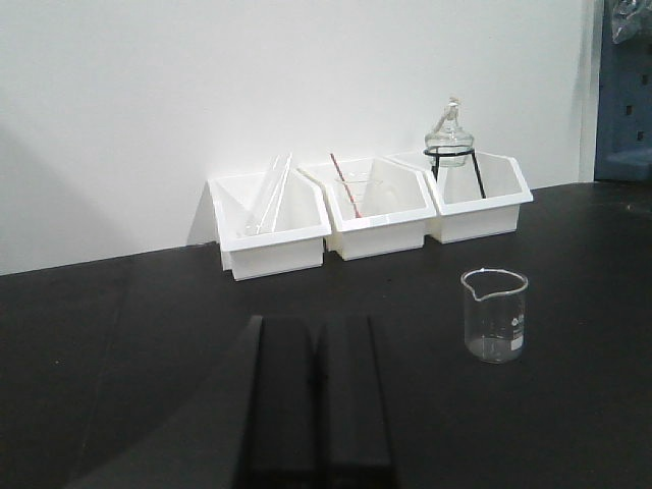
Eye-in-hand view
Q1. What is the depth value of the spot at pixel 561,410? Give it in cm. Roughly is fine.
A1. 39 cm.

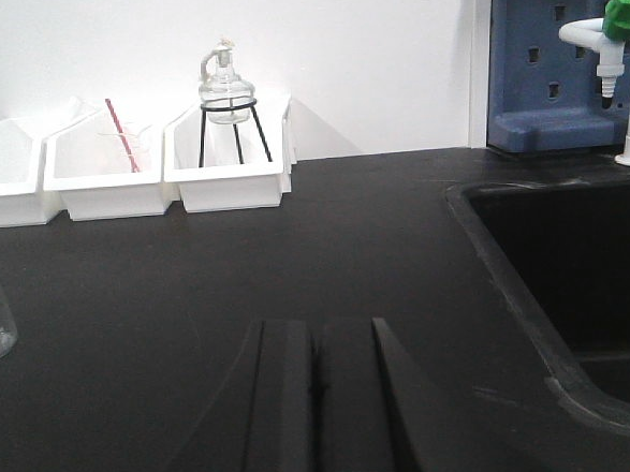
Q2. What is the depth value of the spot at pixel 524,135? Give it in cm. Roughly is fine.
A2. 75 cm.

